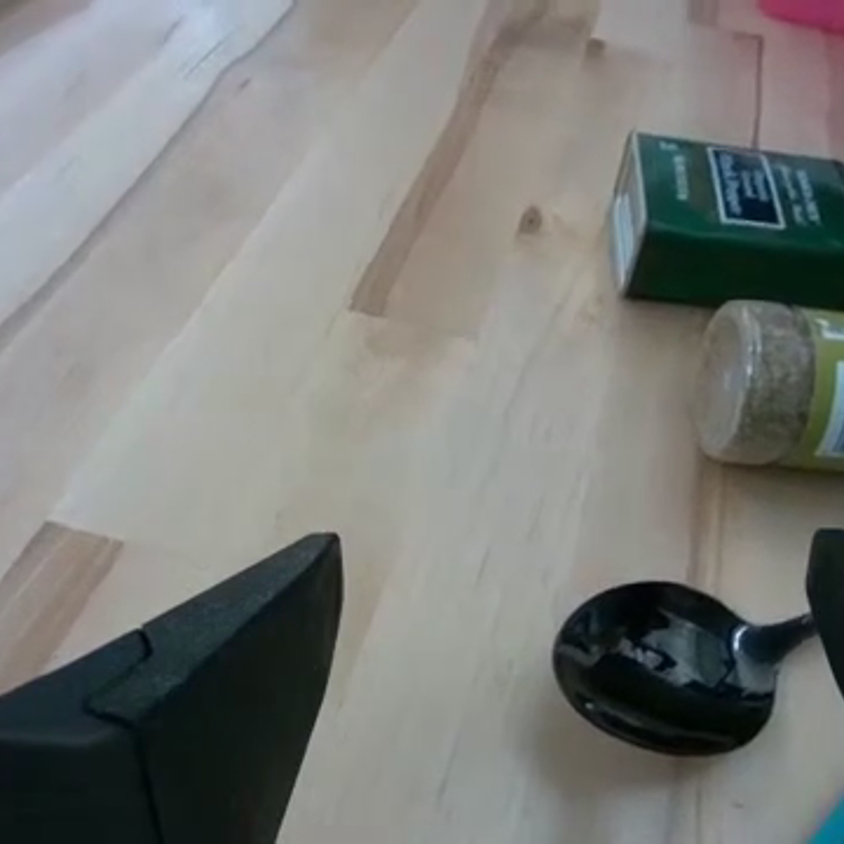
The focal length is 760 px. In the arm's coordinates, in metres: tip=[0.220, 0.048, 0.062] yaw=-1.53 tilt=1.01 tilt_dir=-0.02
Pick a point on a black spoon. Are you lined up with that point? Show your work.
Black spoon: pixel (666, 666)
Going straight down, the gripper lands at: (522, 726)
Offset right in the picture ≈ 0.028 m
Offset up in the picture ≈ 0.005 m
Picture right, in the arm's axes = (cos(yaw), sin(yaw)) = (cos(-1.53), sin(-1.53)) = (0.041, -0.999)
Picture up, in the arm's axes = (-sin(yaw), cos(yaw)) = (0.999, 0.041)
Move = offset right × picture right + offset up × picture up = 0.028 × (0.041, -0.999) + 0.005 × (0.999, 0.041) = (0.006, -0.028) m
Target = tip + move = (0.220, 0.048) + (0.006, -0.028) = (0.226, 0.020) m
Distance to move = √(0.006² + (-0.028)²) = 0.029 m
Lined up (within 0.02 m)? 0.029 ≥ 0.02, so no
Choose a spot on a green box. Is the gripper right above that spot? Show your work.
Green box: pixel (739, 223)
Going straight down, the gripper lands at: (522, 726)
Offset right in the picture ≈ 0.068 m
Offset up in the picture ≈ 0.148 m
Picture right, in the arm's axes = (cos(yaw), sin(yaw)) = (cos(-1.53), sin(-1.53)) = (0.041, -0.999)
Picture up, in the arm's axes = (-sin(yaw), cos(yaw)) = (0.999, 0.041)
Move = offset right × picture right + offset up × picture up = 0.068 × (0.041, -0.999) + 0.148 × (0.999, 0.041) = (0.151, -0.062) m
Target = tip + move = (0.220, 0.048) + (0.151, -0.062) = (0.371, -0.014) m
Distance to move = √(0.151² + (-0.062)²) = 0.163 m
Lined up (within 0.02 m)? 0.163 ≥ 0.02, so no
